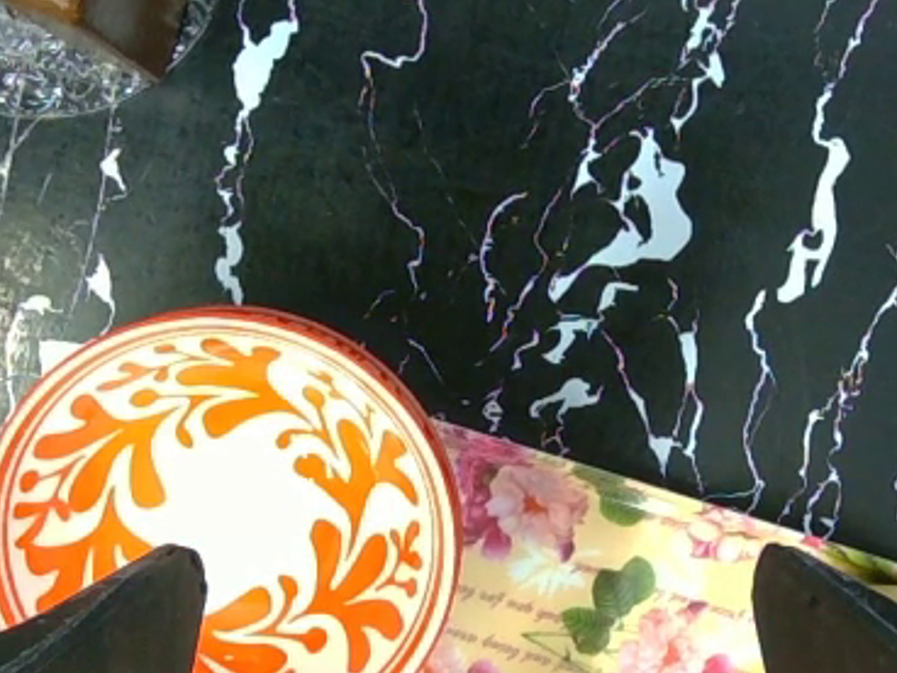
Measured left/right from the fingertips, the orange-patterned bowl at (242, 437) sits 6.8 cm left.
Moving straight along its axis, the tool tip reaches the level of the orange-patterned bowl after 9.5 cm.
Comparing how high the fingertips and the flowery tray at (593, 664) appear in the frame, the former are higher.
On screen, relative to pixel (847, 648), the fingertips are higher.
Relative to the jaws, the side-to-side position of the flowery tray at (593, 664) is 3.6 cm right.
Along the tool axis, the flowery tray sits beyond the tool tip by 7.0 cm.
